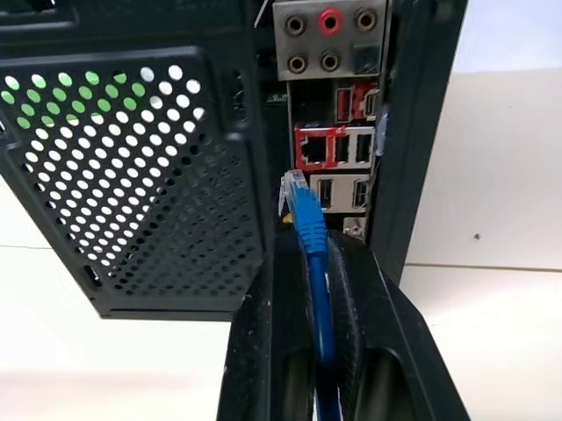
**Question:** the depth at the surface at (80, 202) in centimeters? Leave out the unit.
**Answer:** 16.9

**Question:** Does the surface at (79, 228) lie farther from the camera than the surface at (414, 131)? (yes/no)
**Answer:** Yes

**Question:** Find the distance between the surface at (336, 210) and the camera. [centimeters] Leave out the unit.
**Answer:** 16.4

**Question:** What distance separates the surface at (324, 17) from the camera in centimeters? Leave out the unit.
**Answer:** 11.5

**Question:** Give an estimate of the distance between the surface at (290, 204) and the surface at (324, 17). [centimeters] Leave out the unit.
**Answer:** 6.4

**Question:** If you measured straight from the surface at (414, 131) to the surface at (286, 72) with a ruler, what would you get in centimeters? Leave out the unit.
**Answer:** 5.6

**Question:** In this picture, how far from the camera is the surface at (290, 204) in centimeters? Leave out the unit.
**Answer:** 11.5

